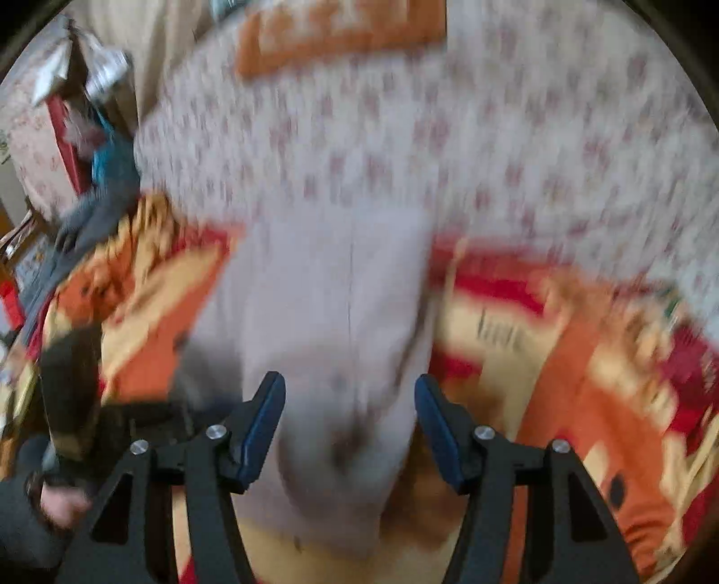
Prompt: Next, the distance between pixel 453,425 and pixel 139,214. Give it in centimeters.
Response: 73 cm

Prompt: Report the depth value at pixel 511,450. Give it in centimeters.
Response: 7 cm

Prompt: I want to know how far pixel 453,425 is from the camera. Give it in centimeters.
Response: 8 cm

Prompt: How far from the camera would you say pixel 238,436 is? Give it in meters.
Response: 0.07 m

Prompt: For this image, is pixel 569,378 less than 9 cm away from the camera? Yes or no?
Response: no

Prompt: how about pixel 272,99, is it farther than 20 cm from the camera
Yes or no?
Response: yes

